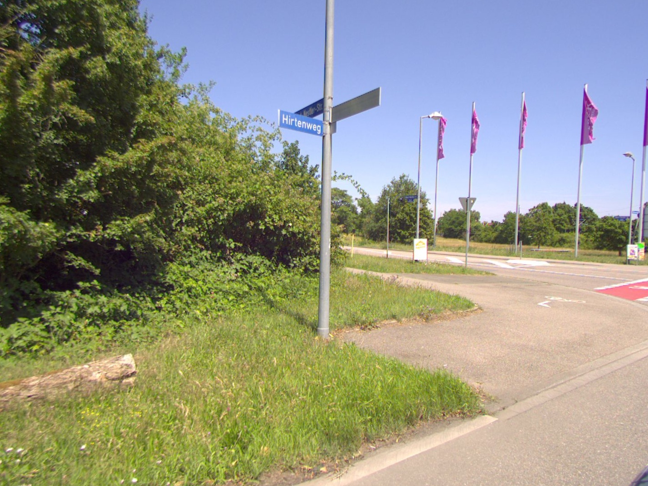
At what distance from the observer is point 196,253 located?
10192mm

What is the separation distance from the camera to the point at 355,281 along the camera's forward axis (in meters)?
10.8

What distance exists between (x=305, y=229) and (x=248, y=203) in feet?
5.39

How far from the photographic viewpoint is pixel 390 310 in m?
7.63

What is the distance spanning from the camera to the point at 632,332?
7594 mm

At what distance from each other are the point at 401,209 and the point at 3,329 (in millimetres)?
74513

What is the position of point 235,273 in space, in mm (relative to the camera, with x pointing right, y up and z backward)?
(-2223, -715, -11075)

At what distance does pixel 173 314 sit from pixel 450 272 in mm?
12365

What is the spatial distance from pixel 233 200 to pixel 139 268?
9.02ft

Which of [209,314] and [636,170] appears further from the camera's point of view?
[636,170]

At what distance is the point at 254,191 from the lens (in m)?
11.3

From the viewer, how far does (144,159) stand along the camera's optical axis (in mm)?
6889

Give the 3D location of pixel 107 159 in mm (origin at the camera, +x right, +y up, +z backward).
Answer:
(-3301, 1230, -6694)

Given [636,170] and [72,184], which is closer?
[72,184]

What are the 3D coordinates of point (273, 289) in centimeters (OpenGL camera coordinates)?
(-115, -100, -1014)

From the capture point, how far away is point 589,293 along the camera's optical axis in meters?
12.9

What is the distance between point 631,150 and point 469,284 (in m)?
21.9

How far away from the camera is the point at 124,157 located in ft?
21.8

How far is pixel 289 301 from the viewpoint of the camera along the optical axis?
7993 millimetres

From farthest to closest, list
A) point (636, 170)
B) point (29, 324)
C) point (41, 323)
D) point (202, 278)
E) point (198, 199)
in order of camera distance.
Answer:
point (636, 170) → point (198, 199) → point (202, 278) → point (29, 324) → point (41, 323)

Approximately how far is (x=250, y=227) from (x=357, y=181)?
3698 mm

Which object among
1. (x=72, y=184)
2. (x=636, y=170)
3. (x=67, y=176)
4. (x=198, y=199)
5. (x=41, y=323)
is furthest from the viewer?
(x=636, y=170)
